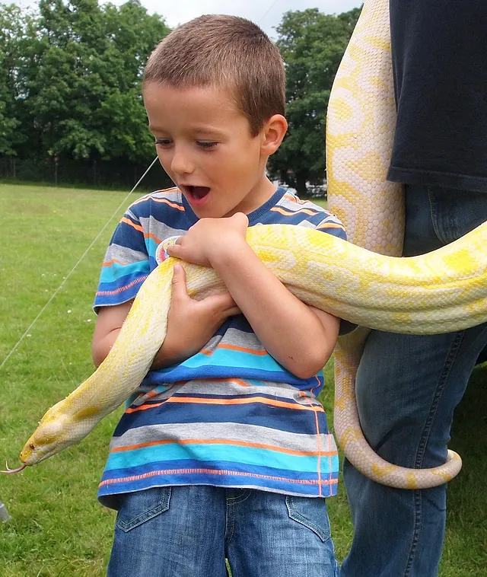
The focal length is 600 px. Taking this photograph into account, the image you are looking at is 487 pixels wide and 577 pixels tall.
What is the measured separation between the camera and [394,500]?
8.84ft

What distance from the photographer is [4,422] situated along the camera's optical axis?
5.02 meters

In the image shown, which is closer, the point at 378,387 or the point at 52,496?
the point at 378,387

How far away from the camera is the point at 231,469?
172cm

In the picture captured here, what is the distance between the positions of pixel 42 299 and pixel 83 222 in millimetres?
8682

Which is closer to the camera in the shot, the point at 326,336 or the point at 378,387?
the point at 326,336

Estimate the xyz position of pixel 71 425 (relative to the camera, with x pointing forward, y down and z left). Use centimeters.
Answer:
(207, 47, 60)

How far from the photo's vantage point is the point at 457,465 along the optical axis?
271 centimetres

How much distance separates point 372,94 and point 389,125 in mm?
180

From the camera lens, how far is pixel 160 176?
38.0m

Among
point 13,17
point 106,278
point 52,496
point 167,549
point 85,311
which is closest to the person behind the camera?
point 167,549

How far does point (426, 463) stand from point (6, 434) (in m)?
3.51

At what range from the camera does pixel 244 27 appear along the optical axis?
214cm

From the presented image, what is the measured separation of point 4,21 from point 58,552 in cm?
5153

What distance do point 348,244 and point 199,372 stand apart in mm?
657

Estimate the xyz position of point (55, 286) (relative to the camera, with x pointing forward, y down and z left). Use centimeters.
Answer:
(970, -3, 305)

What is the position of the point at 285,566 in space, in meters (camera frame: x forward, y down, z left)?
(1.70, 0.79, -0.12)

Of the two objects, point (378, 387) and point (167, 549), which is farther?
point (378, 387)

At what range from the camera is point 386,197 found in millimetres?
2615

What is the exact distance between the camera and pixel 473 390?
596cm

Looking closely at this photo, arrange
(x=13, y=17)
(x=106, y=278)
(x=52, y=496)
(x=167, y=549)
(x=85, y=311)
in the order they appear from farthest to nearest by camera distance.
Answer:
(x=13, y=17), (x=85, y=311), (x=52, y=496), (x=106, y=278), (x=167, y=549)

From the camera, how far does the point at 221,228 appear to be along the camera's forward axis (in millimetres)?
1869

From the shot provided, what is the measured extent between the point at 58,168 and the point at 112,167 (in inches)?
157
